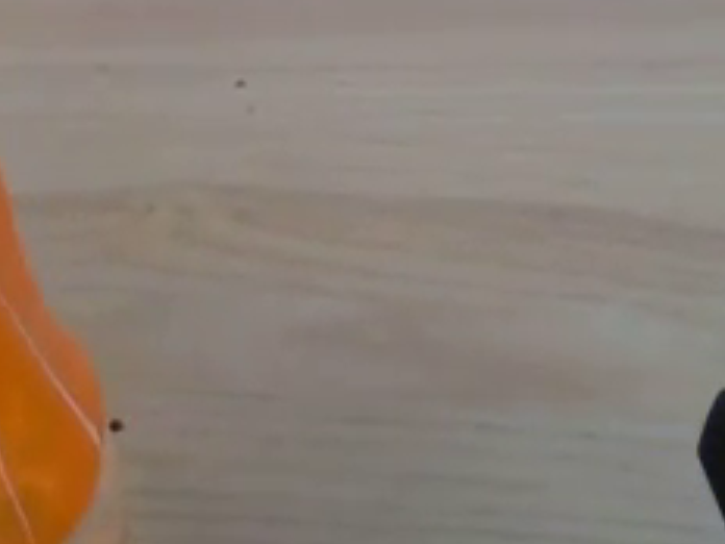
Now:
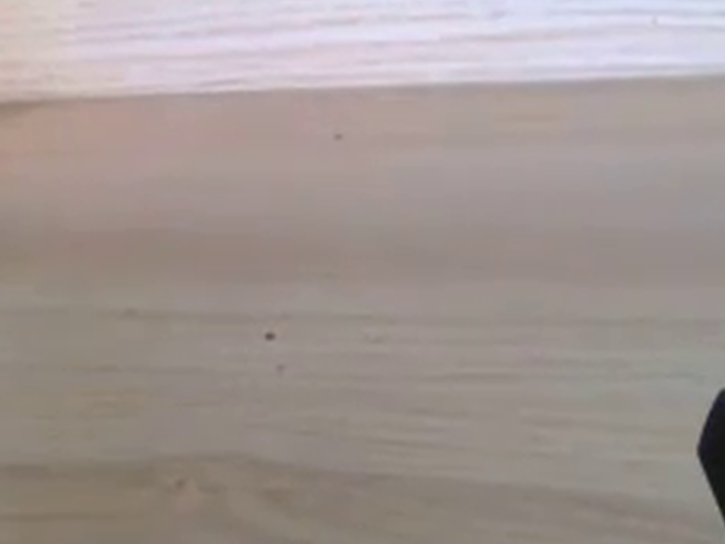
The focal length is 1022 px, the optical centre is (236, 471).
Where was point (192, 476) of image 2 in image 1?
[162, 202]
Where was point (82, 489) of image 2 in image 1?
[57, 215]
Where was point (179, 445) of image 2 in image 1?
[150, 176]
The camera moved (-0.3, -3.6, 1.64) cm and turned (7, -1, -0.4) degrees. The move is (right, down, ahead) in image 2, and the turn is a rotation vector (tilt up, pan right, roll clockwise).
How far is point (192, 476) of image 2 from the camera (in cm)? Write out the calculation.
In image 1: (162, 202)
Lens distortion: small
With the camera's turn undone = (162, 202) rotated by (-7, 1, 0.4) degrees = (183, 332)
Disparity in y = 332 - 476 = -144 px
Pixels from centre = 332 - 471 = -139 px
Depth = (focal length * move down - pixels from centre * move ahead) / disparity = (1022 * (-3.6) - (-139) * 1.64) / (-144) = (-3679.2 - (-227.96)) / (-144) = -3451.24 / (-144) = 24.0 cm
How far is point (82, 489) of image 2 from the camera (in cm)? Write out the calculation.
In image 1: (57, 215)
Lens distortion: small
With the camera's turn undone = (57, 215) rotated by (-7, 1, 0.4) degrees = (80, 344)
Disparity in y = 344 - 489 = -145 px
Pixels from centre = 344 - 471 = -127 px
Depth = (focal length * move down - pixels from centre * move ahead) / disparity = (1022 * (-3.6) - (-127) * 1.64) / (-145) = (-3679.2 - (-208.28)) / (-145) = -3470.92 / (-145) = 23.9 cm
